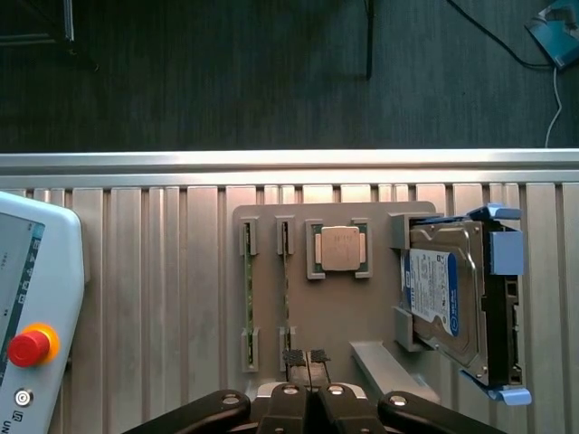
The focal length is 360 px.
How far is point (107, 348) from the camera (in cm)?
36.1
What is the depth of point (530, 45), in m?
1.309
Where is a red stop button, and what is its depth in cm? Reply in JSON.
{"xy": [29, 348], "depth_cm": 30.2}
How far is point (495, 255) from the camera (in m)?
0.212
